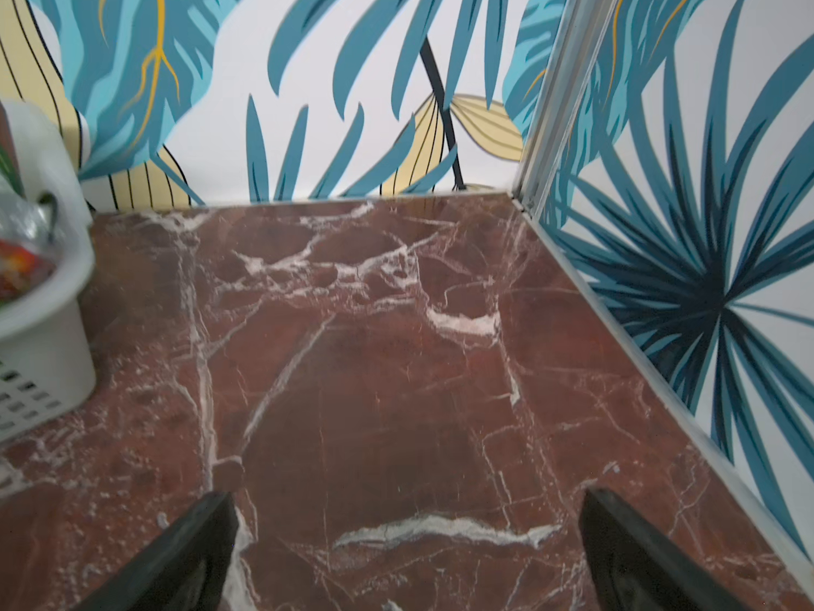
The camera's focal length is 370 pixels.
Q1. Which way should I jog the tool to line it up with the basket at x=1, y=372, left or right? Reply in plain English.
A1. Compared with the jaws, the basket at x=1, y=372 is off to the left.

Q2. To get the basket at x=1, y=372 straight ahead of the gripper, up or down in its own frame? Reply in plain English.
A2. For pointing at the basket at x=1, y=372, the required vertical shift in the tool frame is down.

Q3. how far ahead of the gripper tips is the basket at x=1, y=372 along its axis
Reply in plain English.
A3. For the fingertips to be even with the basket at x=1, y=372, the arm must advance 0.081 meters.

